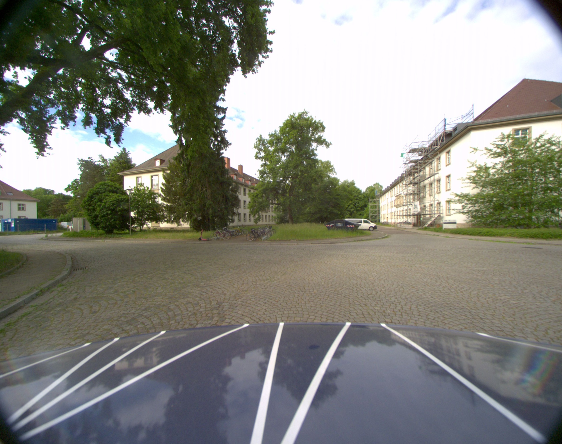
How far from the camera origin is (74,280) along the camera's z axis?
644 centimetres

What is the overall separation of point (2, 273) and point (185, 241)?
12.2 m

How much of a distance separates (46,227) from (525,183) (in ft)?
254

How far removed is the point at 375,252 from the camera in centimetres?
955

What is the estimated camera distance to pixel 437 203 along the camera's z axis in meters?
31.4

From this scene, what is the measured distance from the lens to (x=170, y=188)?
2253 centimetres

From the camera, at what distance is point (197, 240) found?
18616 millimetres

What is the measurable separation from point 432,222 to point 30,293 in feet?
138

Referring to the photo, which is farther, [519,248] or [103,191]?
[103,191]

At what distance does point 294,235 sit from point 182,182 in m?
15.1

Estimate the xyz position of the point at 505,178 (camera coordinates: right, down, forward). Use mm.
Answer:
(20478, -4196, 18119)

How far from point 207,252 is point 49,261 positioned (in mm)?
6878

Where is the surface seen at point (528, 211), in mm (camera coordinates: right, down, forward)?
(21669, -1078, 17326)

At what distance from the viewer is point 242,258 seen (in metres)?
9.07

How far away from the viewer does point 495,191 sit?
57.5 ft

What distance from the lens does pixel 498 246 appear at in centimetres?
1150

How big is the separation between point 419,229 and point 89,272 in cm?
3519

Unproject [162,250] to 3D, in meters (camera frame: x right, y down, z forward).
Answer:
(-7.49, 1.66, 12.40)

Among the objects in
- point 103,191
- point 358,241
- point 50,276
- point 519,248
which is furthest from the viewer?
point 103,191

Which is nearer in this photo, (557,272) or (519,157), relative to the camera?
(557,272)

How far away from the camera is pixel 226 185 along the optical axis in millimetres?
23826

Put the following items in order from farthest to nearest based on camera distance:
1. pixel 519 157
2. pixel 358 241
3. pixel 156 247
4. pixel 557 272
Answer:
pixel 519 157
pixel 358 241
pixel 156 247
pixel 557 272

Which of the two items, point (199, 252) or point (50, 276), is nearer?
point (50, 276)
